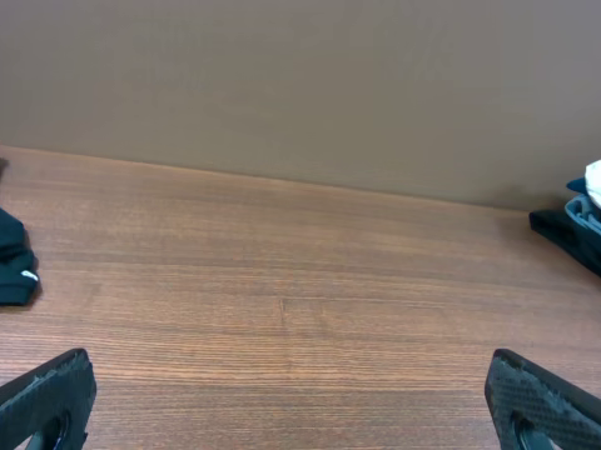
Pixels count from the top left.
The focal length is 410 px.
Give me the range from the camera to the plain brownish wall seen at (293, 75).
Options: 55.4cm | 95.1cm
55.4cm
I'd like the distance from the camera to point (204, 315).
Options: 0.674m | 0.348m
0.348m
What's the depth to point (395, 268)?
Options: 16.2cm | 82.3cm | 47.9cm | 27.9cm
47.9cm
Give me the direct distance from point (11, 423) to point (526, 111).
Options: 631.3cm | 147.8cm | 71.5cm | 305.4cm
71.5cm
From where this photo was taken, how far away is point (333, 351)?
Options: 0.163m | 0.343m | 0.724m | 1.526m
0.343m
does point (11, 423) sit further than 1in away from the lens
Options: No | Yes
Yes
